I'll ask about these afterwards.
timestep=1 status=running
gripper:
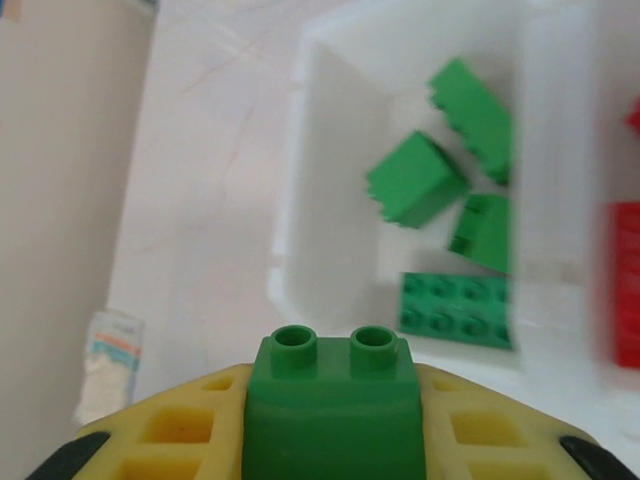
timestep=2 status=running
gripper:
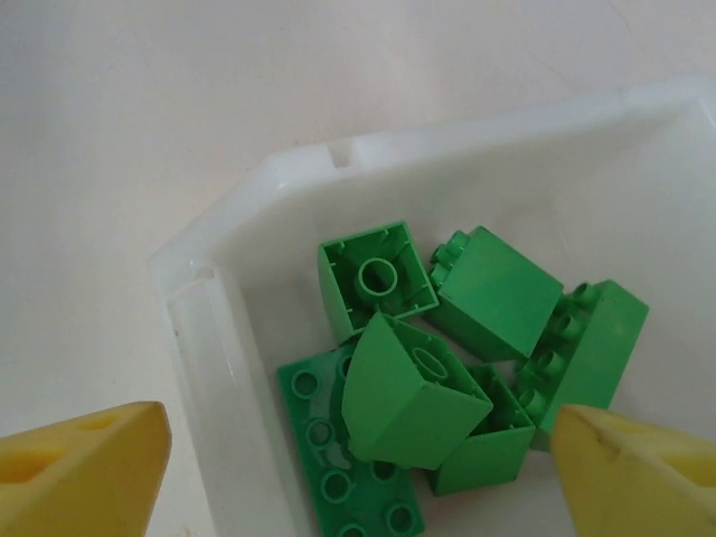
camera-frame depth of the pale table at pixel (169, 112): 7.1 in.
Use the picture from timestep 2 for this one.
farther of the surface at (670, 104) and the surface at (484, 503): The surface at (484, 503).
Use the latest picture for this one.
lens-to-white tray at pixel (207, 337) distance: 4.9 in.
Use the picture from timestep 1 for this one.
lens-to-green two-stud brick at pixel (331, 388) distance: 2.8 in.
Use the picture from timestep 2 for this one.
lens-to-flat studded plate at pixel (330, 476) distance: 5.3 in.
